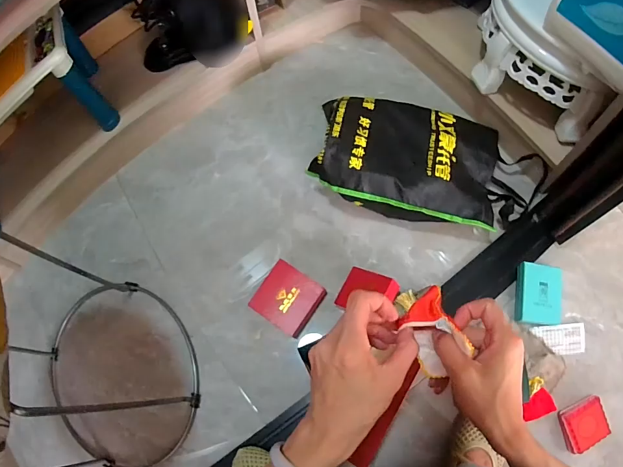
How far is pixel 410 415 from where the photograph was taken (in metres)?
0.587

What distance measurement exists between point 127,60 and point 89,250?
415mm

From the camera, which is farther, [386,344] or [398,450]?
[398,450]

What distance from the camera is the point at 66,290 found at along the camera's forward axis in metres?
0.706

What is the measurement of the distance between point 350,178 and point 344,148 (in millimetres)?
48

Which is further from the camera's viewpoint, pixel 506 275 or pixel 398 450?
pixel 506 275

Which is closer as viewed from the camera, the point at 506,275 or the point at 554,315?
the point at 554,315

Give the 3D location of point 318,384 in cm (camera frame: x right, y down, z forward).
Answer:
(0.3, 11.9, 30.3)

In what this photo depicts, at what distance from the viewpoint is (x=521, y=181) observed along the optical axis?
69.5 cm

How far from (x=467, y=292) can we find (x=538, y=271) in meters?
0.131

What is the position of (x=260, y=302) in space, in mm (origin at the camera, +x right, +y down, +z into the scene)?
(-85, 111, 651)

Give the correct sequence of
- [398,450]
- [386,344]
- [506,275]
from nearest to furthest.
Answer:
[386,344] → [398,450] → [506,275]

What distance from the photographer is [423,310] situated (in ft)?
1.123

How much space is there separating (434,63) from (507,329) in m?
0.630

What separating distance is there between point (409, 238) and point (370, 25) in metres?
0.557

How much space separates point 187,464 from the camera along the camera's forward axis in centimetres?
58.0

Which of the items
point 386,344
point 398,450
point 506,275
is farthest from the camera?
point 506,275

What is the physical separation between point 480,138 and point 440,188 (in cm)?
16.8

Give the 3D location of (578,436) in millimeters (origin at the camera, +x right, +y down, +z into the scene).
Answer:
(428, 334, 487)

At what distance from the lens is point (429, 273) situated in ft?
2.169

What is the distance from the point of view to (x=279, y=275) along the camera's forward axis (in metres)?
0.655

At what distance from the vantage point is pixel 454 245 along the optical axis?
26.24 inches

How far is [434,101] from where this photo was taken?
0.783m
